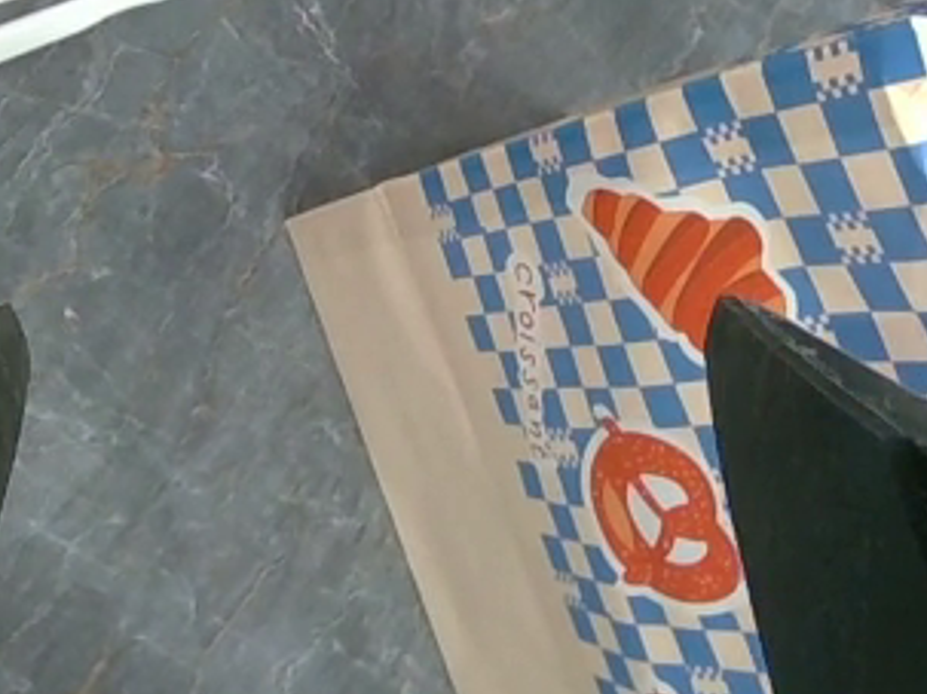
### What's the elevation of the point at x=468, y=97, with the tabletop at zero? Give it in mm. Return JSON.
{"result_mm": 0}

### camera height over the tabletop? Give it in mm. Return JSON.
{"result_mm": 410}

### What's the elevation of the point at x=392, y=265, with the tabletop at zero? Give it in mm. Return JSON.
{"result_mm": 69}

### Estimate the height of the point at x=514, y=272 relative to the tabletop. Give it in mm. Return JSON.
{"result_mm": 135}

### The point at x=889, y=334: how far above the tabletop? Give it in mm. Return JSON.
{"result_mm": 245}

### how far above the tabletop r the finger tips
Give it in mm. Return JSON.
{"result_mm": 278}

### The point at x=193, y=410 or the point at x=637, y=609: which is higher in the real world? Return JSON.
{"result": "point at x=637, y=609"}

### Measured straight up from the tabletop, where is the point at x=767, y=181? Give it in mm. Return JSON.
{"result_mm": 233}

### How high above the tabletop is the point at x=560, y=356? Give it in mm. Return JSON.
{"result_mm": 144}

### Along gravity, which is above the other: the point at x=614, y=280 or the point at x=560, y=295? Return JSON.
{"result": "point at x=614, y=280"}

